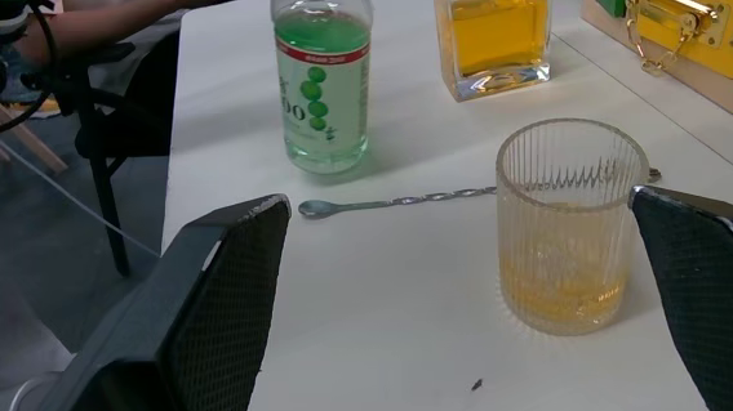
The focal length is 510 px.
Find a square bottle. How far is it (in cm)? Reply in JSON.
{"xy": [498, 28], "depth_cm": 42.0}
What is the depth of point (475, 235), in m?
0.328
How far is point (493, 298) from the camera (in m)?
0.290
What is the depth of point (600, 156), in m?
0.257
